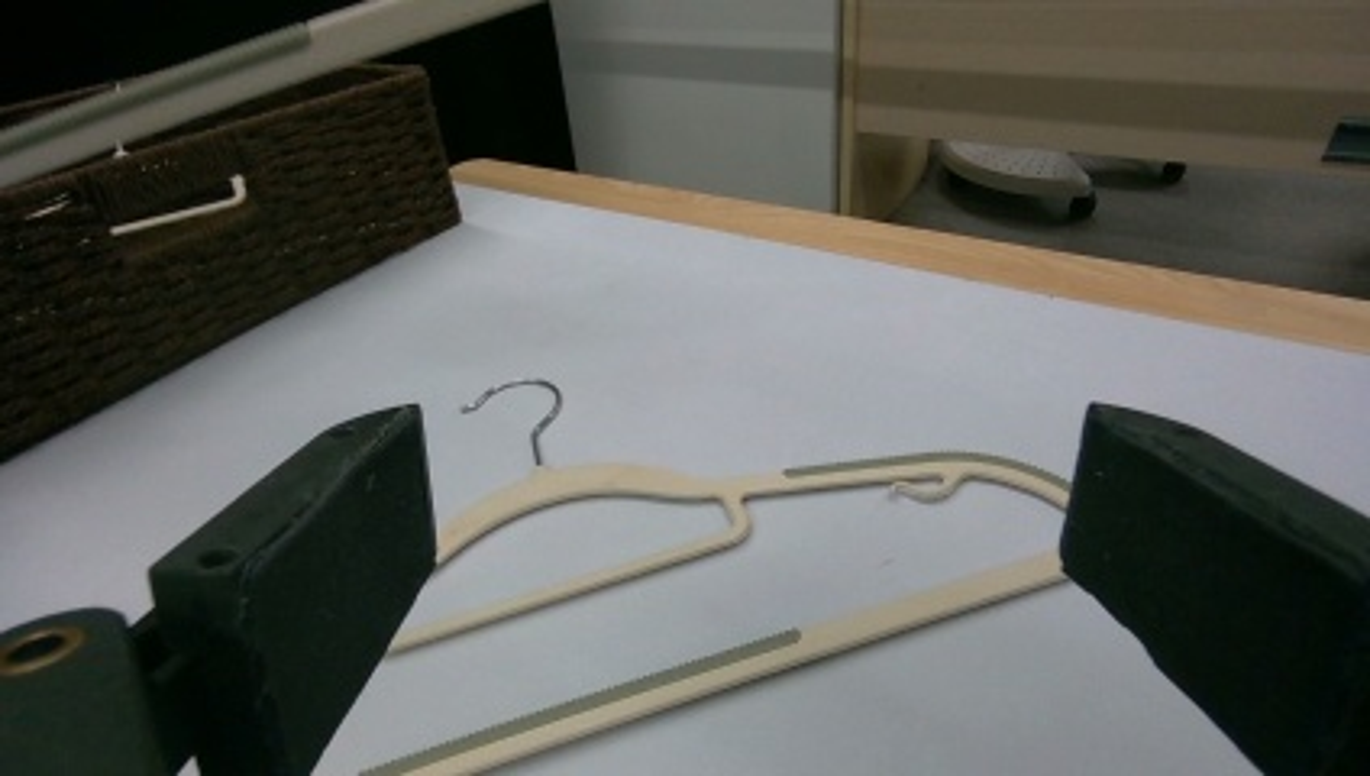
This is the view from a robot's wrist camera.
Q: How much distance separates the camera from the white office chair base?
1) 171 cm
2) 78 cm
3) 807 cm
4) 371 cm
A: 1)
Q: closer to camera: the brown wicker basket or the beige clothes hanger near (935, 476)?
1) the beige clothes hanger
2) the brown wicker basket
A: 1)
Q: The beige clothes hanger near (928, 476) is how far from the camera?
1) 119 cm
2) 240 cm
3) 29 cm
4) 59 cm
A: 3)
